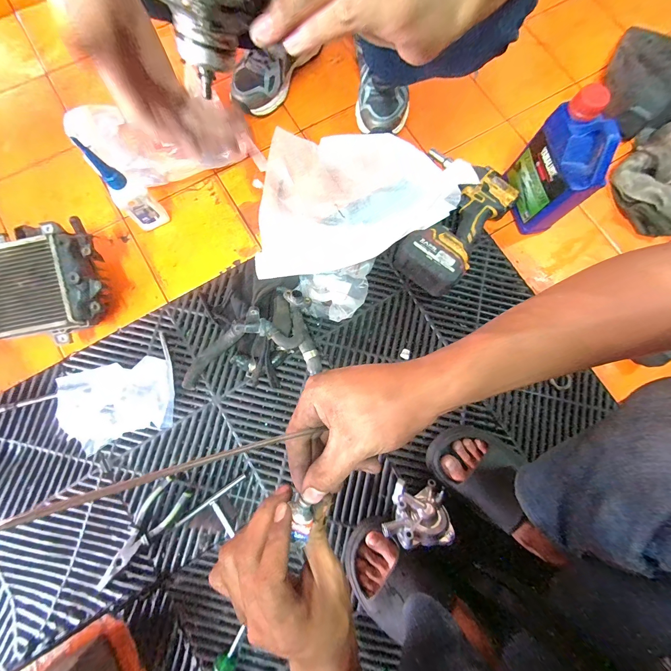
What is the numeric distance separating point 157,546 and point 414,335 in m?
0.565

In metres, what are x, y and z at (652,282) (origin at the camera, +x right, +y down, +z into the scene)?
(0.209, -0.035, 0.196)

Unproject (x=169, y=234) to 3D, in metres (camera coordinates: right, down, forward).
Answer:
(-0.324, -0.196, 0.582)

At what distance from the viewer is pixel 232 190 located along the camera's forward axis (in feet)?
1.981

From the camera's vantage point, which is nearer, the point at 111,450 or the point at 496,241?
the point at 111,450

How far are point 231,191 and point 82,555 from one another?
0.686 m

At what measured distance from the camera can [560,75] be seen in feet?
2.227

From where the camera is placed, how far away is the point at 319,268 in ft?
1.895

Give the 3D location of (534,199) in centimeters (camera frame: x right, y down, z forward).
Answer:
(35.8, -24.6, 53.7)

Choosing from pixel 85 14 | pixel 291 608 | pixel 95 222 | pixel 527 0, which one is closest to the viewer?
pixel 291 608

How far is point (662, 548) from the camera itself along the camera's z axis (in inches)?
6.96

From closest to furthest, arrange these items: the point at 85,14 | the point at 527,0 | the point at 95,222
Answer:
the point at 527,0
the point at 85,14
the point at 95,222

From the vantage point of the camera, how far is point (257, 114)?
0.619 m

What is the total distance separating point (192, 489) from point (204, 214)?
504mm

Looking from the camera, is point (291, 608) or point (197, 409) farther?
point (197, 409)

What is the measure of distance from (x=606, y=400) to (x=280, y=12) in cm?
70.7

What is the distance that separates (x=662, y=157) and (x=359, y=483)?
2.847 ft

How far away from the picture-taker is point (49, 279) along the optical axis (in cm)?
47.2

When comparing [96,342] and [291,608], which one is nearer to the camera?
[291,608]

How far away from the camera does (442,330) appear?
1.843 ft

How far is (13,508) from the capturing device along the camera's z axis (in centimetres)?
48.4

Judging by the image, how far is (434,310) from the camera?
1.866 feet

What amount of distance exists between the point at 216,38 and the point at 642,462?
36.7cm
